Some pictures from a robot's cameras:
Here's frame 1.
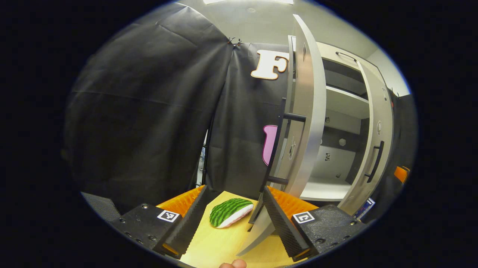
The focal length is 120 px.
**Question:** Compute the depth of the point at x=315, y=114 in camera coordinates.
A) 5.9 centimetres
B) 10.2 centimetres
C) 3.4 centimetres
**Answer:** B

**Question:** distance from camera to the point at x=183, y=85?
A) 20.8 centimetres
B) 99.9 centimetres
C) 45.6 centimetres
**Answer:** C

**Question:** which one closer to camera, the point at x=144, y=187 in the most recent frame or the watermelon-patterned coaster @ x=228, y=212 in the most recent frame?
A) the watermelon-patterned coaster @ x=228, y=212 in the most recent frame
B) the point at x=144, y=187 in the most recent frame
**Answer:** B

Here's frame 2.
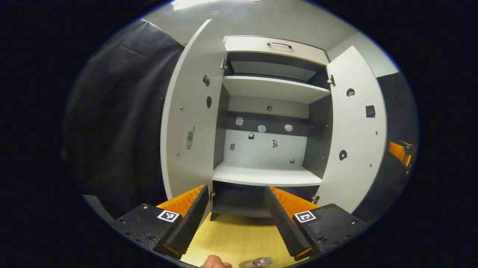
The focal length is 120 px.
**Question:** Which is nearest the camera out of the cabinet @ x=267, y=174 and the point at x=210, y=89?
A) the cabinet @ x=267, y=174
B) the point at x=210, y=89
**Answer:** B

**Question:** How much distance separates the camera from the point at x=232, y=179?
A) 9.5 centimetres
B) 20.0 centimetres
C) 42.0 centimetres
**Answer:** C

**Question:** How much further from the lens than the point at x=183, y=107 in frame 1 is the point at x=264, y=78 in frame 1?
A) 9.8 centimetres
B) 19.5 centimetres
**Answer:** B

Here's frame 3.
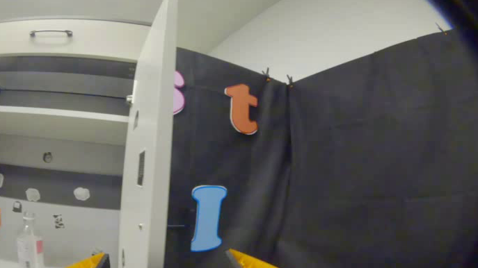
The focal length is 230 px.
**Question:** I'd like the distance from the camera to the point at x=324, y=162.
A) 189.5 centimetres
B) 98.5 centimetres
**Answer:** B

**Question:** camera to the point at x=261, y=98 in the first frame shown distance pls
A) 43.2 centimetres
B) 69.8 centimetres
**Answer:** B

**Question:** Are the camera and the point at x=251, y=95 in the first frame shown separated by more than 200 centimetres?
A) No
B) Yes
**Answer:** A

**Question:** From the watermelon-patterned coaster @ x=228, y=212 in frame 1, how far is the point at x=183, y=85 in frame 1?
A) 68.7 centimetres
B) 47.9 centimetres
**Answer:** A

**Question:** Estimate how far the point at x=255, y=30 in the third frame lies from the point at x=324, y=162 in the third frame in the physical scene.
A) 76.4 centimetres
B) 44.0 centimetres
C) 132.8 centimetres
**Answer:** C

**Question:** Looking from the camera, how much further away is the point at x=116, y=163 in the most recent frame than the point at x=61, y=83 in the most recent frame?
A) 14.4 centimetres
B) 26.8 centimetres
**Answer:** A

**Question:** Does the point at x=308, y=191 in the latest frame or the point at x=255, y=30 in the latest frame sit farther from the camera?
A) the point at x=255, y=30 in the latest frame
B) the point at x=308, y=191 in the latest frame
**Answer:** A

